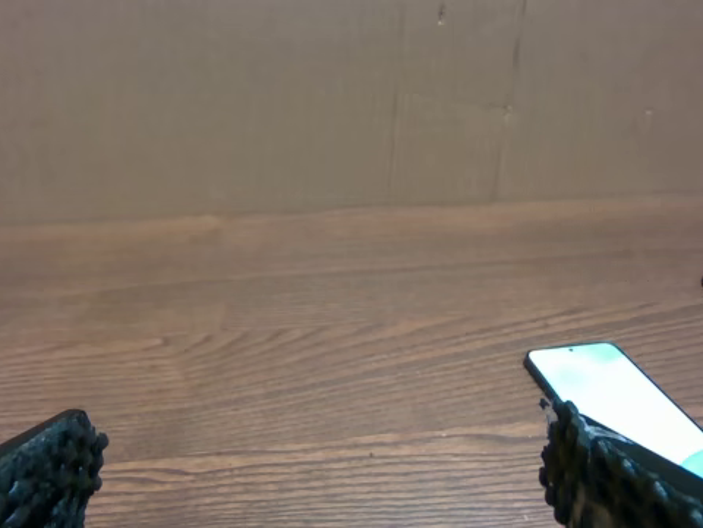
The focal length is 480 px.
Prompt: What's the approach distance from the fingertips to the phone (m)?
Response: About 0.204 meters.

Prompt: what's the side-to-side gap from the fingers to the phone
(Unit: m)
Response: 0.187 meters right.

